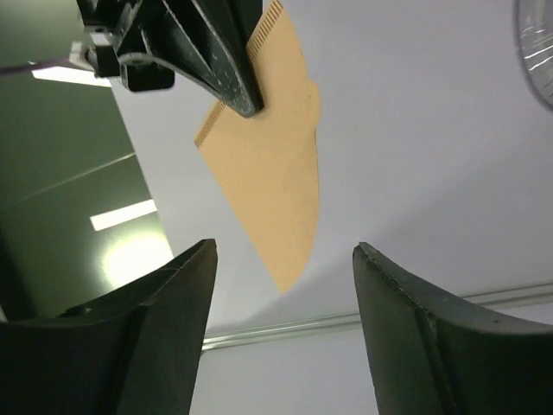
Operator: How far from the camera would you say the spot at (439, 105) is? Round it.
Robot: Looking through the camera, the spot at (439, 105) is about 66 centimetres away.
Operator: How far does the camera sit from the spot at (214, 308)? Round it.
Robot: The spot at (214, 308) is at a depth of 93 centimetres.
Operator: Is the camera more than 29 centimetres away from the spot at (254, 103)? True or false?
Robot: False.
Operator: depth of the spot at (488, 41)
Round it.
Robot: The depth of the spot at (488, 41) is 61 centimetres.
Operator: Looking at this photo, would you say the spot at (128, 176) is nearer to the camera than the spot at (435, 42)? True or false?
Robot: False.
Operator: How far is the spot at (128, 176) from the spot at (254, 103)? Round it.
Robot: A straight line from the spot at (128, 176) to the spot at (254, 103) would be 153 centimetres long.
Operator: So how far is the spot at (214, 308) from the spot at (147, 223)? Round it.
Robot: Going straight from the spot at (214, 308) to the spot at (147, 223) covers 79 centimetres.
